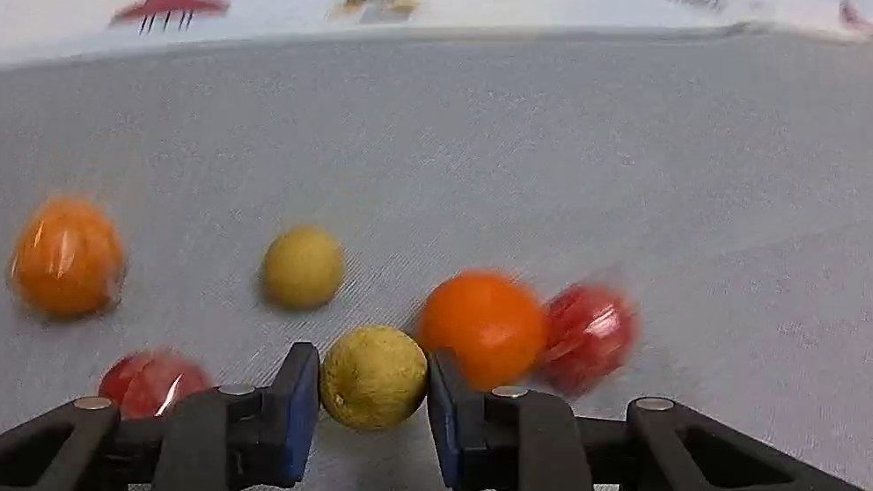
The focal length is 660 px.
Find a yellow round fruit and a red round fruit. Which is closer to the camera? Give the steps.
Yellow round fruit: pixel (374, 366), depth ≈ 13.4 cm
Red round fruit: pixel (590, 318), depth ≈ 18.2 cm
Depths: 13.4 < 18.2
Closer to the camera: yellow round fruit
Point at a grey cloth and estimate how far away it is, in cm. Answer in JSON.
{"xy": [848, 239], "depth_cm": 24.2}
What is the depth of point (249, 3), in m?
0.42
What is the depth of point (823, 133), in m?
0.32
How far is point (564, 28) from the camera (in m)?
0.40
